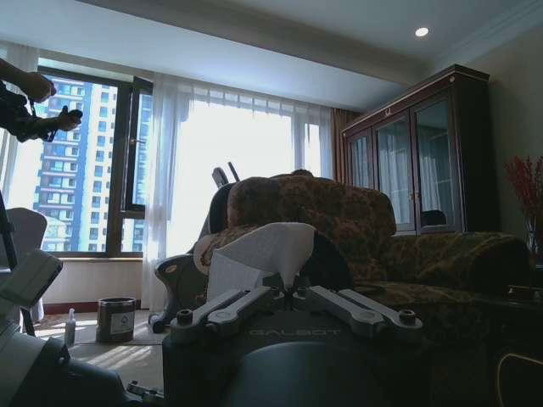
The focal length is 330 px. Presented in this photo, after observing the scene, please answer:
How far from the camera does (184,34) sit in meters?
2.569

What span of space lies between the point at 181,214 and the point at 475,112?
268.0 cm

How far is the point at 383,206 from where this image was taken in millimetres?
1834

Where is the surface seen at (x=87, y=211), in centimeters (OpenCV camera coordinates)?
(-163.2, 5.5, 300.4)

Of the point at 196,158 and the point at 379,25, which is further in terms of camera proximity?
the point at 196,158

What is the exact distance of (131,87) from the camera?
326.2 centimetres

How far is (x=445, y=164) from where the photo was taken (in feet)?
8.702

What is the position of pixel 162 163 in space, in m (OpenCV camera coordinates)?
(-0.994, -0.403, 3.153)

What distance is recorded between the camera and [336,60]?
2.998 m

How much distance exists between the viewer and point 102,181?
3075 mm

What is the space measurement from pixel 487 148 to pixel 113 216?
128.47 inches

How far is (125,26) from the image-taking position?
2494 mm

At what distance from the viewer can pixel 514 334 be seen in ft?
1.948

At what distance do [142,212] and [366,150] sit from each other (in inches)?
92.80

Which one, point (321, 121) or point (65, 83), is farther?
point (321, 121)

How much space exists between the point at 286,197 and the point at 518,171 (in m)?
1.766

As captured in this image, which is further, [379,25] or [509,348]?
[379,25]

